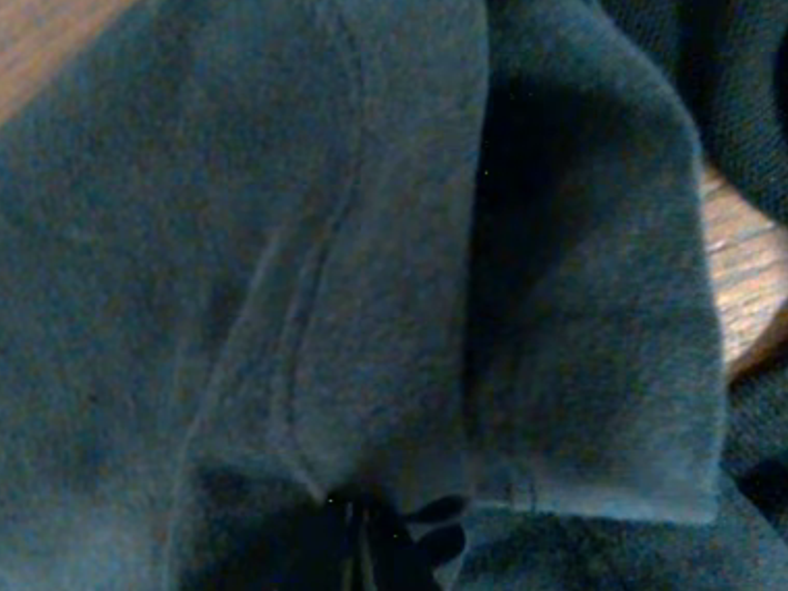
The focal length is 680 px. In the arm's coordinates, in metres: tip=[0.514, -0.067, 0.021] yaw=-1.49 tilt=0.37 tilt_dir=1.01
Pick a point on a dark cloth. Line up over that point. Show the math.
Dark cloth: at (303, 270)
Going straight down, the gripper lands at: (384, 482)
Error right in the image ≈ -0.013 m
Error up in the image ≈ 0.034 m
Image right, in the arm's axes = (cos(yaw), sin(yaw)) = (cos(-1.49), sin(-1.49)) = (0.081, -0.997)
Image up, in the arm's axes = (-sin(yaw), cos(yaw)) = (0.997, 0.081)
Move = error right × image right + error up × image up = -0.013 × (0.081, -0.997) + 0.034 × (0.997, 0.081) = (0.033, 0.016) m
Target = tip + move = (0.514, -0.067) + (0.033, 0.016) = (0.547, -0.051) m
Length of the move = √(0.033² + 0.016²) = 0.037 m
Lined up already (within 0.02 m)? 0.037 ≥ 0.02, so no
